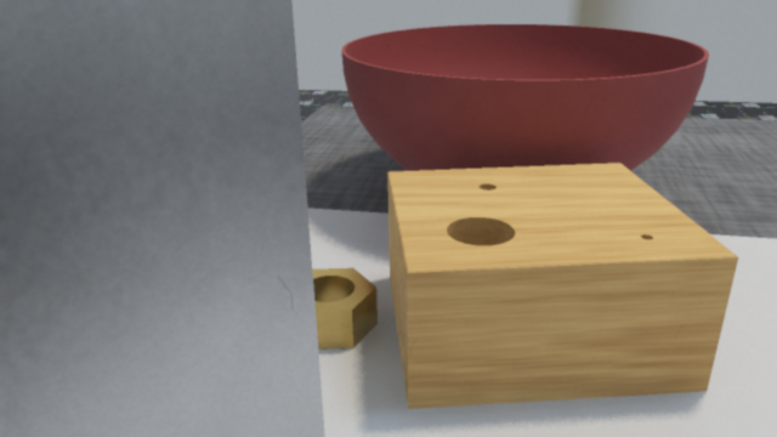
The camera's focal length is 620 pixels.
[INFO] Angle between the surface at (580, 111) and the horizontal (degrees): 82 deg
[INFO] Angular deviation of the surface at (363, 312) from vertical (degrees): 0 deg
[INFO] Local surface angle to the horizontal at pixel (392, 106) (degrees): 79 deg
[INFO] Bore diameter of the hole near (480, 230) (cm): 2.7 cm
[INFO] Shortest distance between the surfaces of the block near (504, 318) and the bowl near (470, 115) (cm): 1.4 cm
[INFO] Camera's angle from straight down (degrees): 66 deg
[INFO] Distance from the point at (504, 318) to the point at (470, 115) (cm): 13.3 cm
